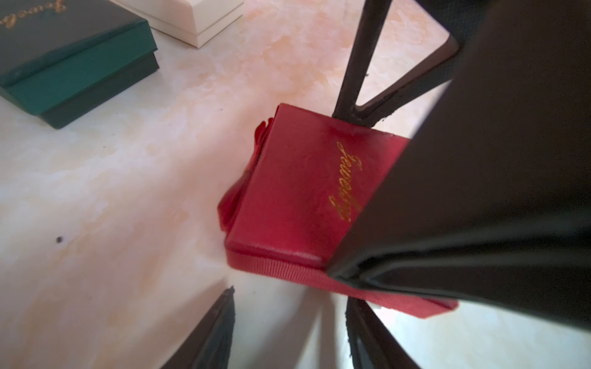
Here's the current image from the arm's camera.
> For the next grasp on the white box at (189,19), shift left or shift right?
That's left.
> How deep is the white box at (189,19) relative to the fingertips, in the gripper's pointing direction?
I'd say 14.5 centimetres.
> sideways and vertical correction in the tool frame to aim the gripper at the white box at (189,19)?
Move 8.4 centimetres to the left and 12.1 centimetres up.
